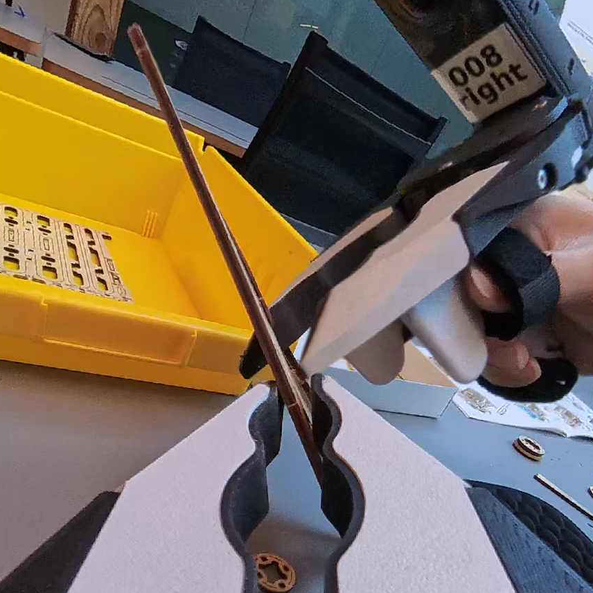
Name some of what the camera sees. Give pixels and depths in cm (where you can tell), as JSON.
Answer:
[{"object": "yellow bin", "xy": [68, 230], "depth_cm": 48.9}, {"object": "small wooden ring", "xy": [274, 572]}, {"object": "thin dark strip", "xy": [224, 237], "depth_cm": 14.0}]

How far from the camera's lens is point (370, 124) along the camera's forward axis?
4.894 ft

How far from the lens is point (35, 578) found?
72mm

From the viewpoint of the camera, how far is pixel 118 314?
28.7 cm

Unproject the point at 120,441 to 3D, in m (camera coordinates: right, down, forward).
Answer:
(-0.089, 0.076, 0.273)

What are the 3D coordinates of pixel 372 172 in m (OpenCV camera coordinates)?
(0.206, -0.297, 1.623)

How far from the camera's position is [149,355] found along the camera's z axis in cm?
30.1

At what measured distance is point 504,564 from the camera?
73mm

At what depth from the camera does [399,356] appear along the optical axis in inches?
9.60

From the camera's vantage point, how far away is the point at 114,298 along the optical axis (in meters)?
0.405

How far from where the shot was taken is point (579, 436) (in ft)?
1.952
